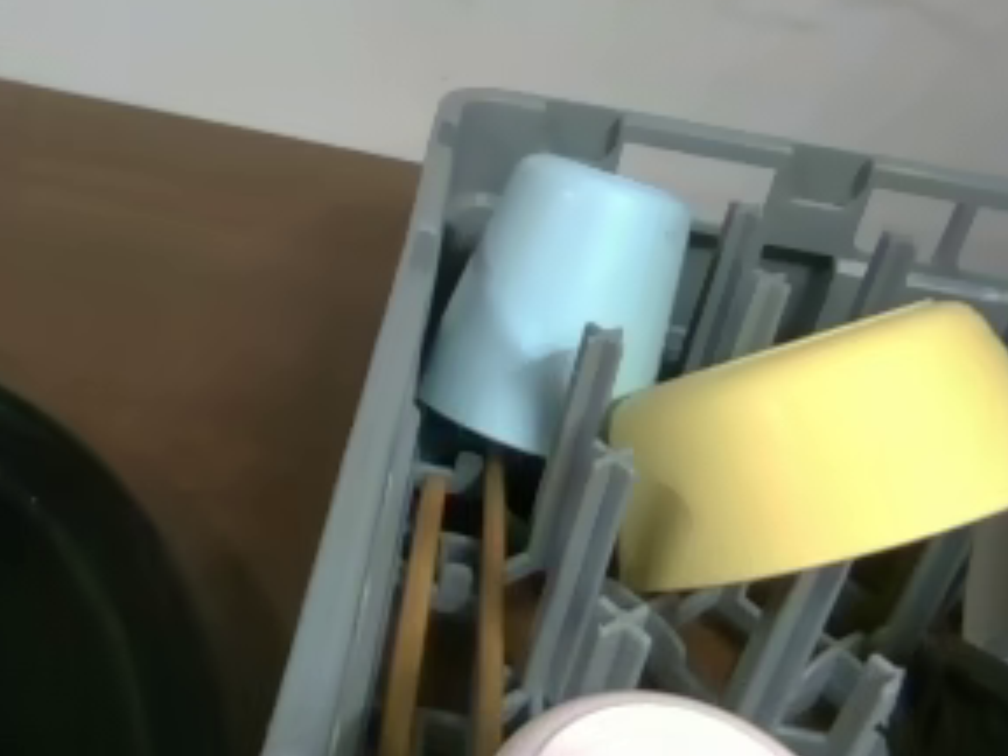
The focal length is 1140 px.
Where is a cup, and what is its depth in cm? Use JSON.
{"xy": [575, 267], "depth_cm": 33.3}
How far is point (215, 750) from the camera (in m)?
0.265
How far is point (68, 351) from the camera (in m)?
0.434
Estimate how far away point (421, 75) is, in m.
0.611
